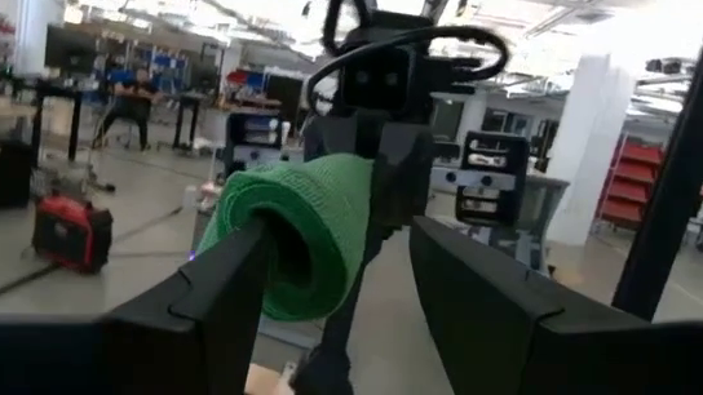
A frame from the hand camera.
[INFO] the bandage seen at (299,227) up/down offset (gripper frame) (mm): up: 5
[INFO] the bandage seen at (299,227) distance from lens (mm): 105
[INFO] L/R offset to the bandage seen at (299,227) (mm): left: 11
